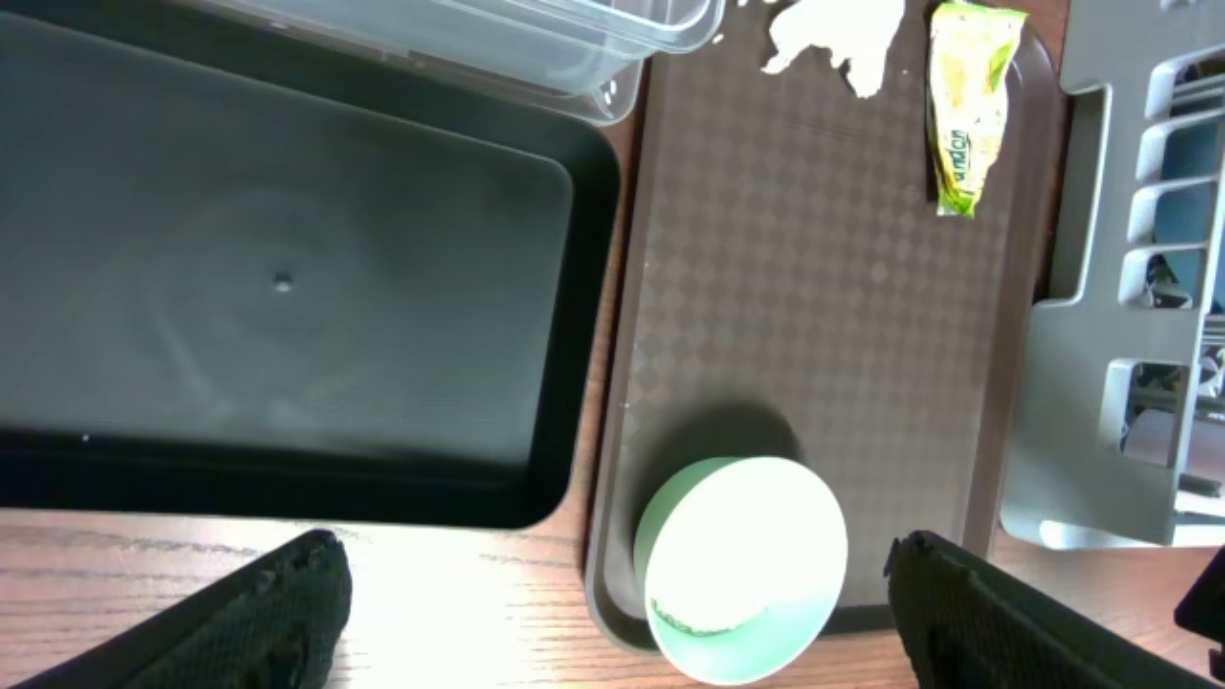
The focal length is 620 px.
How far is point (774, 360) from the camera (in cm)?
36.6
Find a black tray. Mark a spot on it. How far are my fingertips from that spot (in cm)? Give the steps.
Where the fingertips would meet: pixel (611, 565), depth ~ 9.5 cm
Black tray: pixel (309, 228), depth ~ 27.4 cm
Forward = object depth - fingertip depth = 27.4 - 9.5 = 17.9 cm
Right of the fingertips ~ -13.6 cm
Down from the fingertips ~ -8.5 cm
Total distance = sqrt(forward**2 + right**2 + down**2) = sqrt(17.9**2 + (-13.6)**2 + (-8.5)**2) = 24.0 cm
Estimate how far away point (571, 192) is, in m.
0.31
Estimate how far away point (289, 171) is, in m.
0.27
